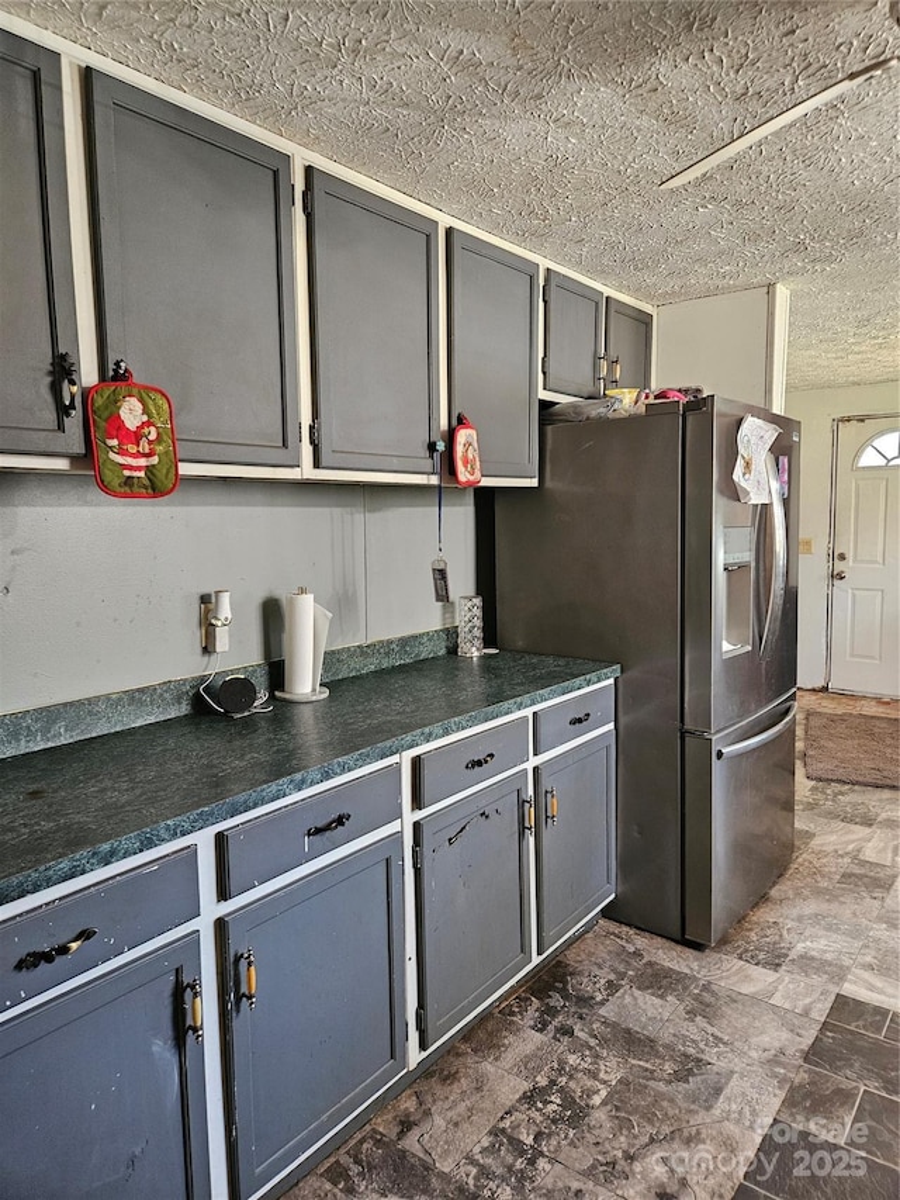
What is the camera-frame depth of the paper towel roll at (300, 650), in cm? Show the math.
Edges: (299, 591), (297, 698)
Physical size parallel to the image plane ≈ 29.0 cm
Size in the image = sqrt((299 - 297)^2 + (698 - 591)^2) = 107 px
Focal length ≈ 800 px
Distance from the camera = focal length * physical size / size in the image = 800 * 29.0 / 107 = 216.8 cm
